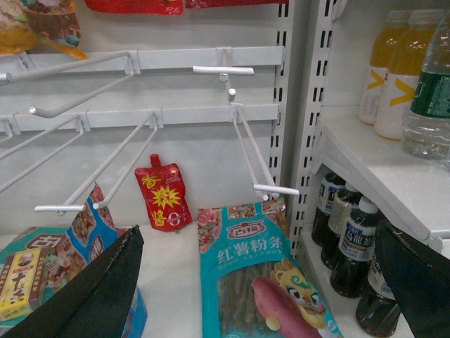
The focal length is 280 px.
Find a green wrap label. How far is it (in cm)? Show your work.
Pixel: (432, 98)
Endpoints: (429, 117), (434, 74)
Apparent span = √((434 − 429)² + (117 − 74)²) = 43 px
Real span ≈ 5.3 cm
Depth = focal length × real span ÷ apparent span = 280 × 5.3 ÷ 43 = 34.5 cm
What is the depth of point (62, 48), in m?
0.419
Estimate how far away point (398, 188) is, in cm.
33.6
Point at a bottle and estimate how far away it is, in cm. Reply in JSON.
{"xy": [405, 65], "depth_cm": 40.4}
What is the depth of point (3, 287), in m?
0.399
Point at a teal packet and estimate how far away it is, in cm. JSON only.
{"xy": [258, 295], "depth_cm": 43.3}
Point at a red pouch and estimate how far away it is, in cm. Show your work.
Pixel: (162, 184)
Endpoints: (144, 198), (184, 186)
Apparent span = √((184 − 144)² + (198 − 186)²) = 42 px
Real span ≈ 9.0 cm
Depth = focal length × real span ÷ apparent span = 280 × 9.0 ÷ 42 = 60.0 cm
